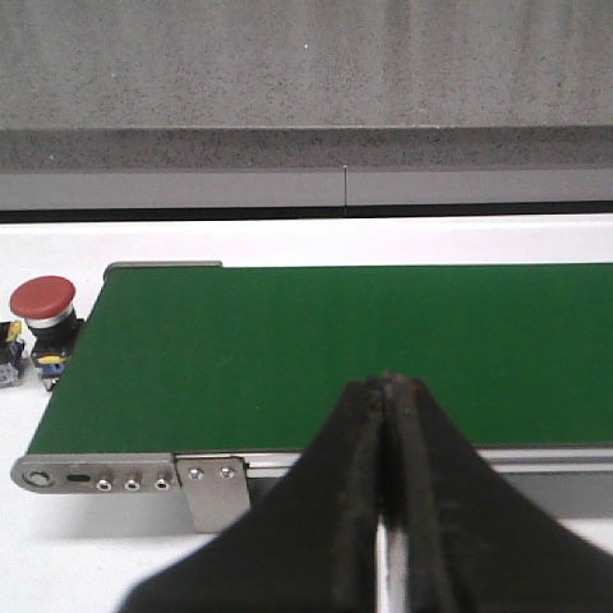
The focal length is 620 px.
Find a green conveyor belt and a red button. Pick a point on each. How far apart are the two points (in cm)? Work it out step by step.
Green conveyor belt: pixel (549, 354), depth ~ 37.5 cm
Red button: pixel (41, 299), depth ~ 39.6 cm
Offset across the image ~ 31.5 cm
Depth offset = 39.6 - 37.5 = 2.1 cm
Distance = sqrt(offset across the image**2 + depth offset**2) = sqrt(31.5**2 + 2.1**2) = 31.6 cm
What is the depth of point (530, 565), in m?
0.062
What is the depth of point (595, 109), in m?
0.567
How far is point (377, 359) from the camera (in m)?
0.371
